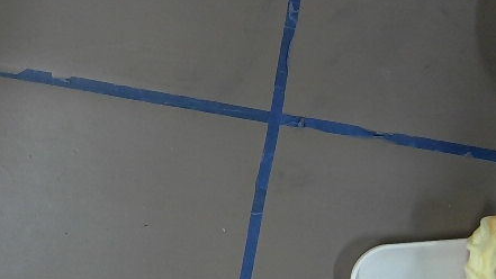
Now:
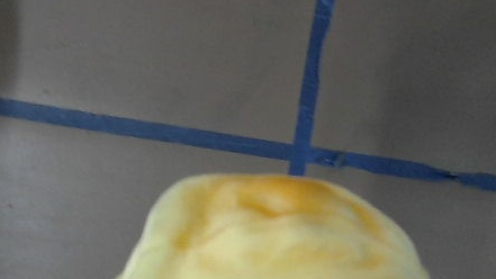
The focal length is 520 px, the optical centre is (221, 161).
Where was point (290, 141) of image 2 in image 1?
[269, 109]
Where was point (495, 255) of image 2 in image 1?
[410, 192]
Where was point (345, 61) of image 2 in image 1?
[305, 56]
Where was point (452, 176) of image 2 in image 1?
[378, 135]
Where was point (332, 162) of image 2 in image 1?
[297, 124]
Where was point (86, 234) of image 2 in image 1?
[128, 173]
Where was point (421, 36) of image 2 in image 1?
[353, 41]
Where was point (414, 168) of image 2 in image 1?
[352, 129]
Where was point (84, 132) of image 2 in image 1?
[130, 101]
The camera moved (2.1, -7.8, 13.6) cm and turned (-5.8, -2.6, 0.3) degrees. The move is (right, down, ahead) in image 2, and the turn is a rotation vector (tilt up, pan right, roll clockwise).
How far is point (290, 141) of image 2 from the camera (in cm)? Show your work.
Match in image 1: (269, 109)
Lens distortion: small
Without the rotation = (269, 109) rotated by (5.8, 2.6, -0.3) degrees = (293, 54)
Parallax in y = 54 - 141 = -87 px
Pixels from centre = 54 - 161 = -107 px
Depth = (focal length * move down - pixels from centre * move ahead) / parallax = (520 * (-7.8) - (-107) * 13.6) / (-87) = (-4056 - (-1455.2)) / (-87) = -2600.8 / (-87) = 29.9 cm
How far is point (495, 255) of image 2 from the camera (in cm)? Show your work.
Match in image 1: (410, 192)
Lens distortion: small
Without the rotation = (410, 192) rotated by (5.8, 2.6, -0.3) degrees = (437, 138)
Parallax in y = 138 - 255 = -117 px
Pixels from centre = 138 - 161 = -23 px
Depth = (focal length * move down - pixels from centre * move ahead) / parallax = (520 * (-7.8) - (-23) * 13.6) / (-117) = (-4056 - (-312.8)) / (-117) = -3743.2 / (-117) = 32.0 cm
